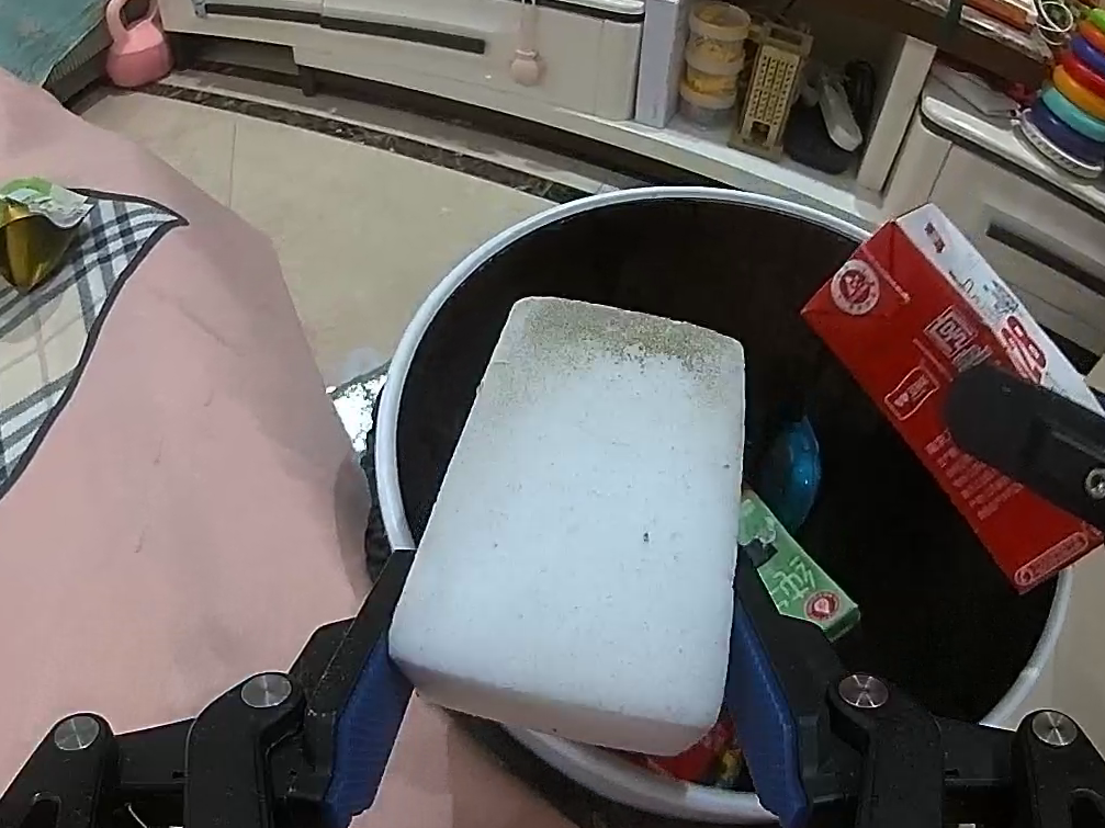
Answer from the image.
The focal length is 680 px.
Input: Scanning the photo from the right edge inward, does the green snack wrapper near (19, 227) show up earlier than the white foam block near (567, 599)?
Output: no
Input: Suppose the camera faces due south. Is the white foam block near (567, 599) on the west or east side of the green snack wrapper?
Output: west
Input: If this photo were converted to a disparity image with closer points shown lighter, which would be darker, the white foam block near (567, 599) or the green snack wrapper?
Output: the green snack wrapper
